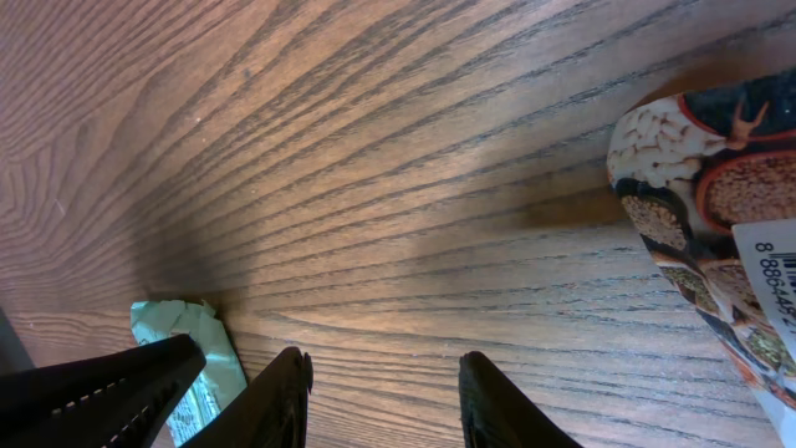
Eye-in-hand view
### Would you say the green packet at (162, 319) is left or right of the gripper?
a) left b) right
a)

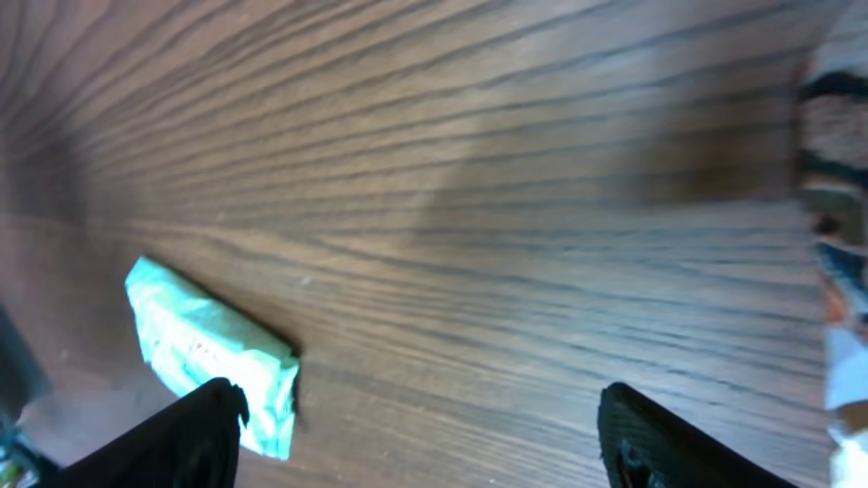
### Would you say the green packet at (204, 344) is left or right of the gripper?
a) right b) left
b)

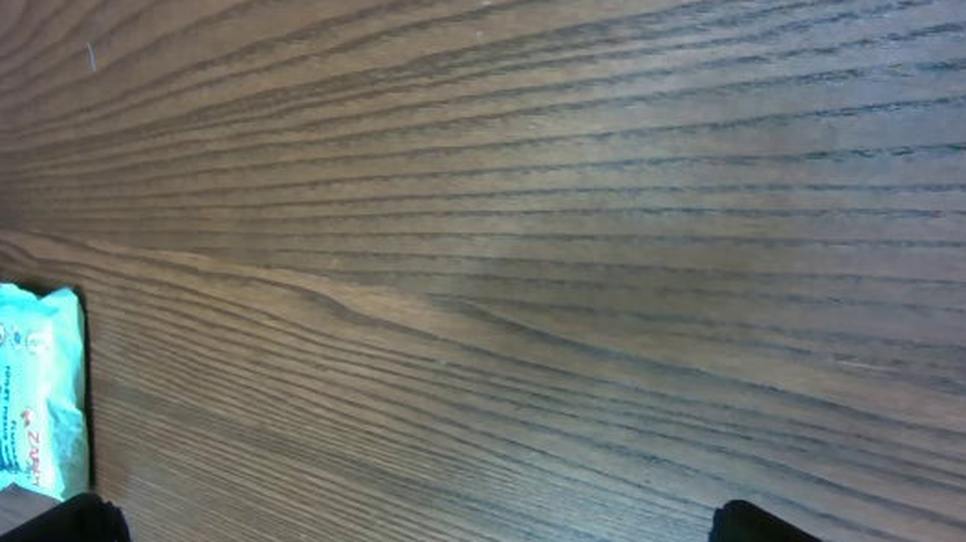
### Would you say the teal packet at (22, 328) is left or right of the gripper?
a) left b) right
a)

